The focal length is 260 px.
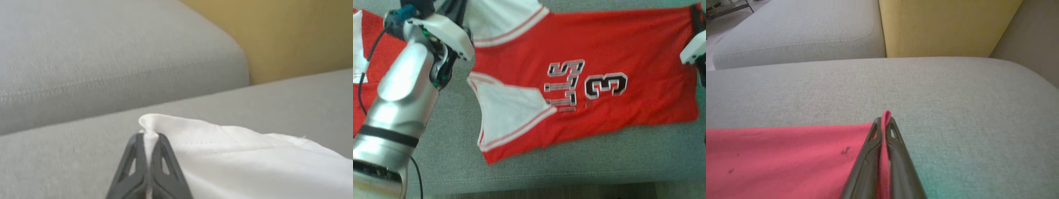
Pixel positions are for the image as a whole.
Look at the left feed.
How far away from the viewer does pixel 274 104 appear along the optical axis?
350 millimetres

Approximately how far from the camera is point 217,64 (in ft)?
1.737

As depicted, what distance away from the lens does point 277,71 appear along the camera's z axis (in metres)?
0.604

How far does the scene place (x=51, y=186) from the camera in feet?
0.658

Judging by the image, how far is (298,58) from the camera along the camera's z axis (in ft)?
1.907

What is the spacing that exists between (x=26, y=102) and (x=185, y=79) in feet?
0.892

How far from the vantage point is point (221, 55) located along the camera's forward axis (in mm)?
542

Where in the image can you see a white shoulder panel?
(275, 183)

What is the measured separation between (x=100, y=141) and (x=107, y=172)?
0.047m

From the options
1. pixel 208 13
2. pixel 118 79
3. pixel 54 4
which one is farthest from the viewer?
pixel 208 13

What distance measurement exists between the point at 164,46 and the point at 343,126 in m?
0.307

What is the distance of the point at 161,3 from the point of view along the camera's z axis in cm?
67.2

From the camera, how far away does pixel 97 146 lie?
0.820 feet

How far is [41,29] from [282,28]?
472 millimetres

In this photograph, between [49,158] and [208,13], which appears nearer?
[49,158]

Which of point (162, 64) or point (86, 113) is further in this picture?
point (162, 64)

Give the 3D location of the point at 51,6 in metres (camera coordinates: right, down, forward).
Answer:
(-0.268, -0.199, 0.543)

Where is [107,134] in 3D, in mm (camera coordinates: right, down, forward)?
(-73, 37, 270)
